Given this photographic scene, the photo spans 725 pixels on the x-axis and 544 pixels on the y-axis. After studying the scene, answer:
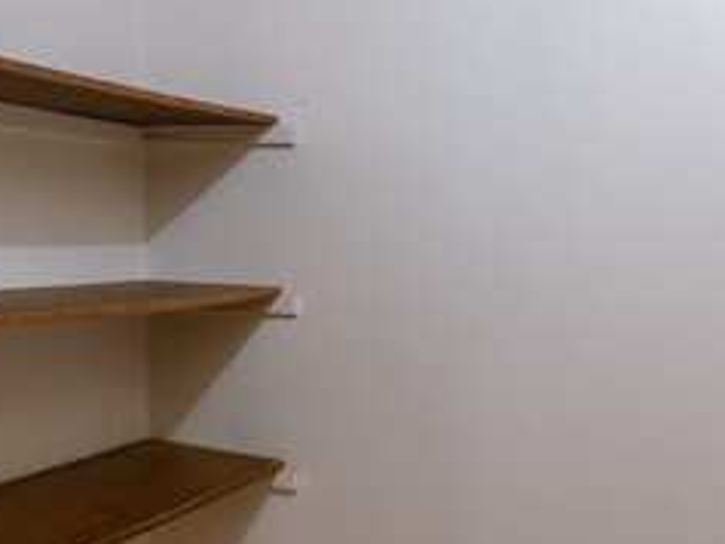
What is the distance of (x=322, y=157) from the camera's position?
1.81m

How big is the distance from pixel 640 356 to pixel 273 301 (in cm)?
78

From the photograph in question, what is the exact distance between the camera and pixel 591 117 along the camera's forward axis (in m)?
1.55

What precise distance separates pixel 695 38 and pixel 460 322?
2.22 ft

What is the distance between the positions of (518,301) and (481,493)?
1.26 ft

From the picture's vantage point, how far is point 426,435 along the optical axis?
5.63 ft

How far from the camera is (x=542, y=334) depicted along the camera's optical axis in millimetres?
1604

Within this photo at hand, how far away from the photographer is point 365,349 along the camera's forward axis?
177cm

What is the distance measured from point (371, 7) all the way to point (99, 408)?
1.05 meters

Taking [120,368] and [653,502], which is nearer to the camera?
[653,502]

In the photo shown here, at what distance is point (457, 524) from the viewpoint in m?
1.69

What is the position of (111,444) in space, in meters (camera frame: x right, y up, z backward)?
(-0.56, -0.39, -1.96)

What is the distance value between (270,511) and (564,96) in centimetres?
107

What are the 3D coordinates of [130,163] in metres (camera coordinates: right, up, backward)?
(-0.52, 0.25, -1.99)

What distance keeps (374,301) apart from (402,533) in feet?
1.56

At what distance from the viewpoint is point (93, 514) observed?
1.55 m

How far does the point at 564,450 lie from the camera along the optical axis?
159 cm

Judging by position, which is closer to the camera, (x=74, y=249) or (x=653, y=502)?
(x=653, y=502)

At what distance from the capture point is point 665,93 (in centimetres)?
149

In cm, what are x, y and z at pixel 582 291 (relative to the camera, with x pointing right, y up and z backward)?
(41, -4, -157)

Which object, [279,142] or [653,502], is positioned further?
[279,142]
